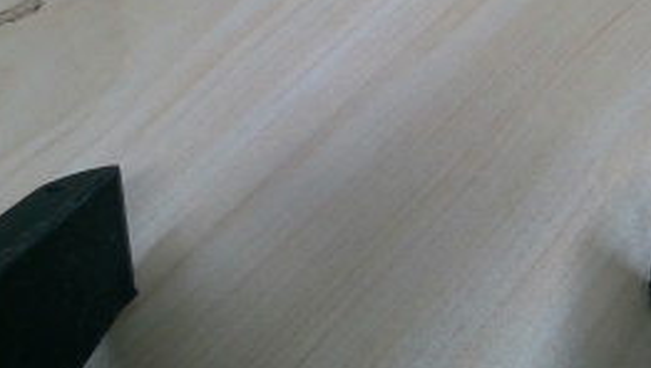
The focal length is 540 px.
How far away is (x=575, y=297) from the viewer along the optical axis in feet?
0.315

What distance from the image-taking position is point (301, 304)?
0.097m

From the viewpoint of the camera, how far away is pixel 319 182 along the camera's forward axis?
106 mm

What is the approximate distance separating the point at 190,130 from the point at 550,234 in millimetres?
74

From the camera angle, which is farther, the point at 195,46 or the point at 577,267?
the point at 195,46

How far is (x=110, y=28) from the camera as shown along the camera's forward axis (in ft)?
0.401

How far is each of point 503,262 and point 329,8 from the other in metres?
0.068

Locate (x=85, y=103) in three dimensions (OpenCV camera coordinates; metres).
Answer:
(-0.051, -0.017, 0.114)

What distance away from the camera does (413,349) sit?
94 mm

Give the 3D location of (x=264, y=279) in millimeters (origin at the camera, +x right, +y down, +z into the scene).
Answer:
(-11, 17, 99)

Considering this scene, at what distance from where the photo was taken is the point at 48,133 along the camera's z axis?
0.112m

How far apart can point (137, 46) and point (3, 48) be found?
3.0 centimetres

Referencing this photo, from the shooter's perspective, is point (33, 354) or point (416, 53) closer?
point (33, 354)

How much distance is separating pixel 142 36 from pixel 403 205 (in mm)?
70

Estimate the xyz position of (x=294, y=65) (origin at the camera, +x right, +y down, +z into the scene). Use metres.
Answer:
(-0.007, -0.026, 0.117)

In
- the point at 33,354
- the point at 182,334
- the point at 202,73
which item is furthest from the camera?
the point at 202,73

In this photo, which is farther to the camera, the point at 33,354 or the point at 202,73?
the point at 202,73

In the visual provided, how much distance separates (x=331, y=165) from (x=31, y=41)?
7.5 centimetres

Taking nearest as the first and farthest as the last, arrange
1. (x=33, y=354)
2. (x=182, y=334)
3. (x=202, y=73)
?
(x=33, y=354)
(x=182, y=334)
(x=202, y=73)

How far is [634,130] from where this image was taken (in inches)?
4.28

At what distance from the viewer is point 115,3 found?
0.125 metres

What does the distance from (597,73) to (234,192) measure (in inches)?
3.22

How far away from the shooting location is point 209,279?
9.9 cm
